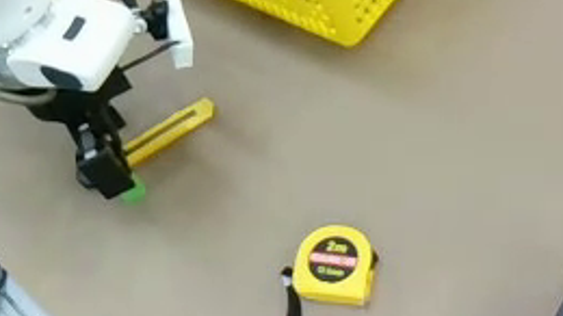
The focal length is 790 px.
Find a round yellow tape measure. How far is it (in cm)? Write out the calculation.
Location: (336, 258)
Endpoints: (289, 295), (372, 249)
Apparent size = sqrt((372 - 289)**2 + (295 - 249)**2) = 95 px
True size ~ 7.4 cm
Depth = focal length * true size / apparent size = 790 * 7.4 / 95 = 61.5 cm
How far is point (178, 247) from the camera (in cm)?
65.9
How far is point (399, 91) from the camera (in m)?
0.679
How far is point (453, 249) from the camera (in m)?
0.582
